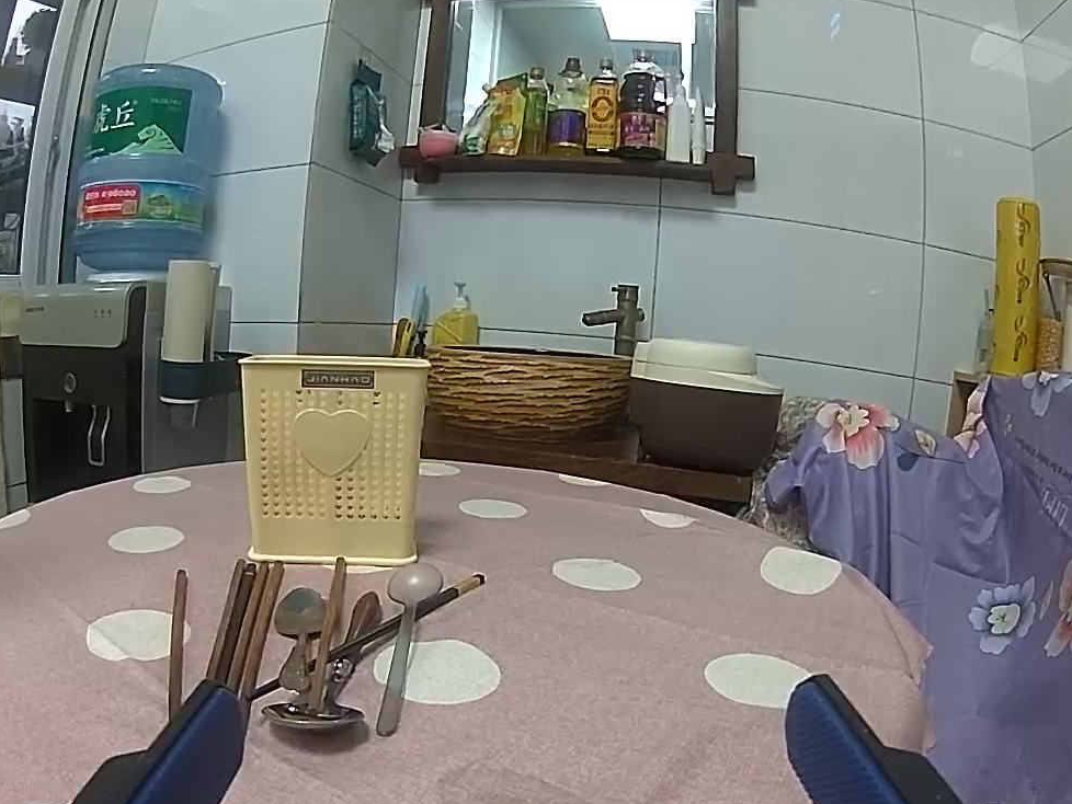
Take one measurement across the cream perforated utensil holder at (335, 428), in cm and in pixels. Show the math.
Actual size ≈ 13.1 cm
Edges: (247, 457), (418, 463)
Size in the image = √((418 − 247)² + (463 − 457)²) = 171 px
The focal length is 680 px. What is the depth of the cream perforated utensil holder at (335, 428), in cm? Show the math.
Depth = focal length × actual size ÷ size in the image = 680 × 13.1 ÷ 171 = 52.1 cm
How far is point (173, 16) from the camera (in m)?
1.091
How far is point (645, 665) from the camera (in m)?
0.384
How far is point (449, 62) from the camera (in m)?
1.358
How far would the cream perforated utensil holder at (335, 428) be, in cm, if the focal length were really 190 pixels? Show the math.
Depth = focal length × actual size ÷ size in the image = 190 × 13.1 ÷ 171 = 14.6 cm
